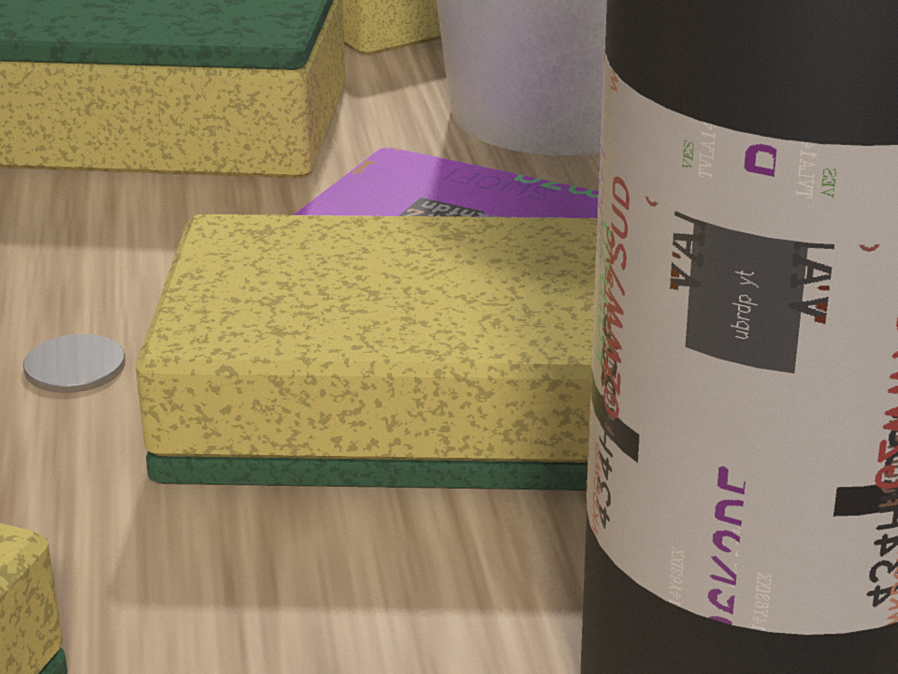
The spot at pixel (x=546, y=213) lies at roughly 45.3cm from the camera.
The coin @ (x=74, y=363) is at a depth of 38.9cm.
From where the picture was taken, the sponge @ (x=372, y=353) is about 34.1cm away.
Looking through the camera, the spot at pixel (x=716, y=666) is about 25.8cm away.
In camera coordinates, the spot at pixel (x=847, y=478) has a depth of 23.8cm.
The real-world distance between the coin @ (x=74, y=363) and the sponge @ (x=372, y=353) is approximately 8.3cm.
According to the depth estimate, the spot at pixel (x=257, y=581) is 32.7cm from the camera.
